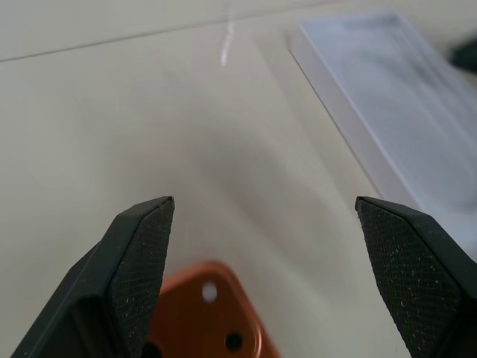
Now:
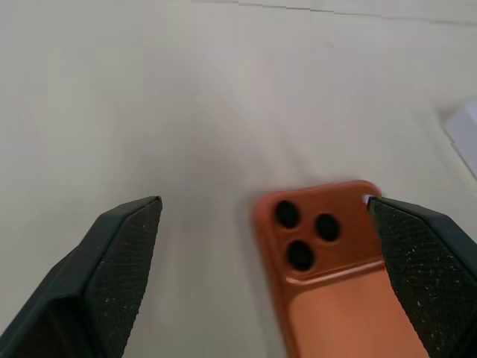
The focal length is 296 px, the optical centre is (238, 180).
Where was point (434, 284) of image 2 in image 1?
on the gripper
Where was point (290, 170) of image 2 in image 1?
hidden
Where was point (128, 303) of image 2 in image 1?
on the gripper
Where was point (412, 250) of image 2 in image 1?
on the gripper
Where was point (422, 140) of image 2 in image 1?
[323, 173]
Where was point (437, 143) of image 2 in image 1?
[341, 172]
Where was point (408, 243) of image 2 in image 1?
on the gripper
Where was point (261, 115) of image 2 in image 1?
[107, 189]
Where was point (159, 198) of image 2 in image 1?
on the gripper
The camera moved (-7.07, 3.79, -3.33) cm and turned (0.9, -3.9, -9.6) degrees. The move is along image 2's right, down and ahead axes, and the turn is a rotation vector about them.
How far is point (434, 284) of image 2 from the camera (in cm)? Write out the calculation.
Same point in image 1: it moves with the camera, so can't triangulate
Depth by eye: about 6.9 cm
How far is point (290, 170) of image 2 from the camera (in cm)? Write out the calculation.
Same point in image 1: hidden, so can't triangulate
Depth by eye: about 17.2 cm
